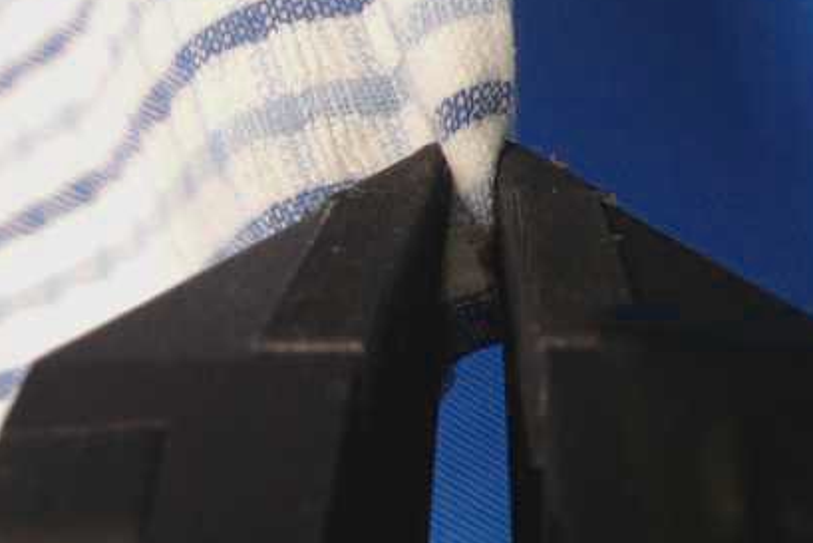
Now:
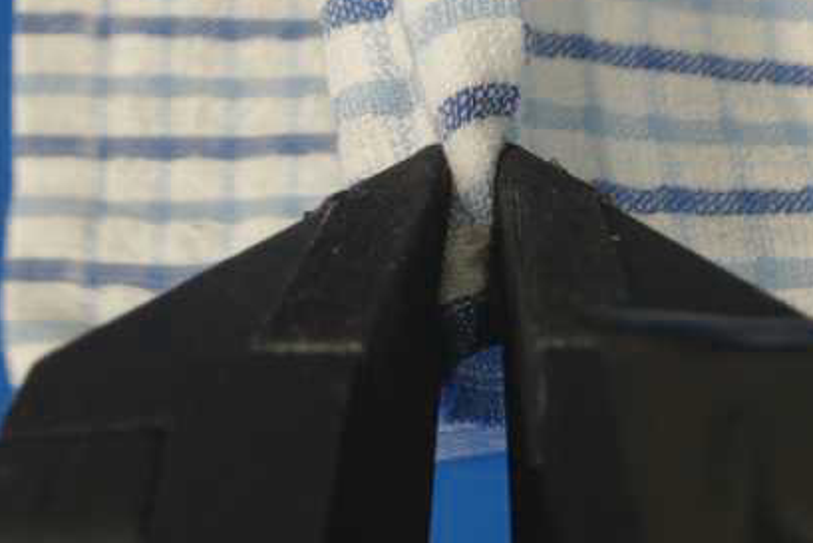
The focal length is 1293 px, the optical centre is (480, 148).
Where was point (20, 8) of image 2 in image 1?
out of view
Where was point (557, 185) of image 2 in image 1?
on the gripper
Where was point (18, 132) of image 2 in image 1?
out of view
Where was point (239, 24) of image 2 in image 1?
out of view
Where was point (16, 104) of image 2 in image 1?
out of view
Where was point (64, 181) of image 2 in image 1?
out of view
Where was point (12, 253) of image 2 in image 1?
out of view
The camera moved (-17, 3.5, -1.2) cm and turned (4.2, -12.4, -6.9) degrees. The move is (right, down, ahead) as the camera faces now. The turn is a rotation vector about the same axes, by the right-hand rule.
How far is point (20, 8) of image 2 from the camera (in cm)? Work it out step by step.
Same point in image 1: out of view, so can't triangulate
Depth by eye ~ 26.7 cm
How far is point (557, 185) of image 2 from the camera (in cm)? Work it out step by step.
Same point in image 1: it moves with the camera, so can't triangulate
Depth by eye ~ 13.4 cm
